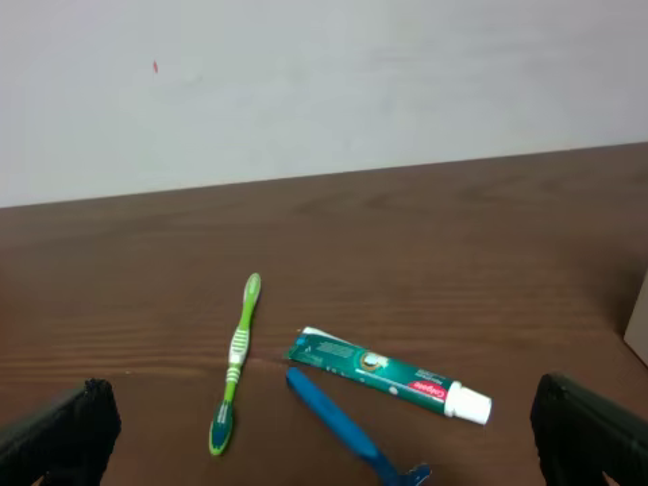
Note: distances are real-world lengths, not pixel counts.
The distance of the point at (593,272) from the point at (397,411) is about 8.9 in.
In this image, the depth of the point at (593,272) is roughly 14.9 in.
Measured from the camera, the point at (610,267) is 15.0 in away.
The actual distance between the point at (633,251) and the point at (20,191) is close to 29.5 in.
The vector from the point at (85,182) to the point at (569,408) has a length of 26.0 in.
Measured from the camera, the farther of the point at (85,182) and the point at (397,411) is the point at (85,182).
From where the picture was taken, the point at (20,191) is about 24.1 in away.
